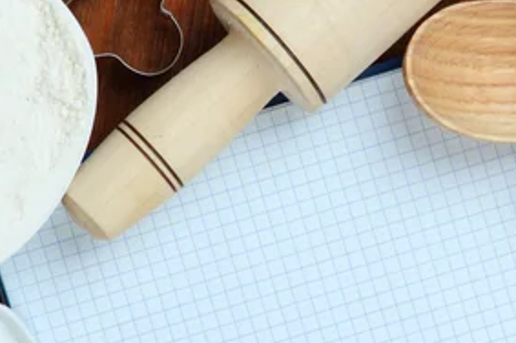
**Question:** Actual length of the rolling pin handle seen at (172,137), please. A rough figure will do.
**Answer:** 3 in

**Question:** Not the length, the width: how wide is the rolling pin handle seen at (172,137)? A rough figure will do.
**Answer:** 1 in

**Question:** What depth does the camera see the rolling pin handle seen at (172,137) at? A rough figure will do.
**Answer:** 20 in

